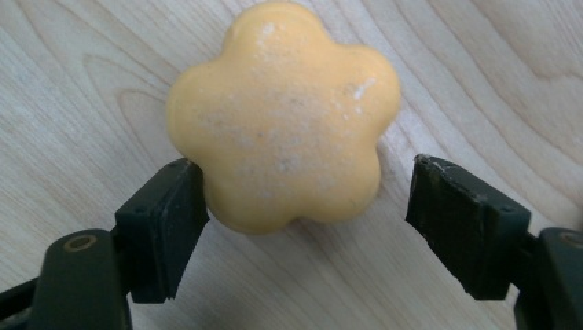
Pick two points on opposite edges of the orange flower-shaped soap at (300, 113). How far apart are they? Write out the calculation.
True size ≈ 5.8 cm
Endpoints: (209, 205), (368, 46)
Size in the image = √((368 − 209)² + (205 − 46)²) = 225 px
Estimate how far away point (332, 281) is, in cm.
12.1
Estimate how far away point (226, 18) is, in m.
0.101
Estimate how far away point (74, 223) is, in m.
0.110
